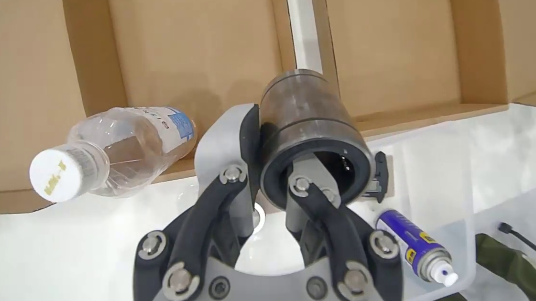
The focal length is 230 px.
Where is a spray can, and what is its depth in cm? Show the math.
Location: (429, 260)
Edges: (378, 218), (455, 282)
Span in the image = √((455 − 378)² + (282 − 218)²) = 100 px
Actual span ≈ 11.0 cm
Distance from the camera = focal length × actual span ÷ span in the image = 230 × 11.0 ÷ 100 = 25.3 cm
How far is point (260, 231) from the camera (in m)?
0.32
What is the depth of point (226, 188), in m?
0.09
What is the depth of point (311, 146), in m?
0.11
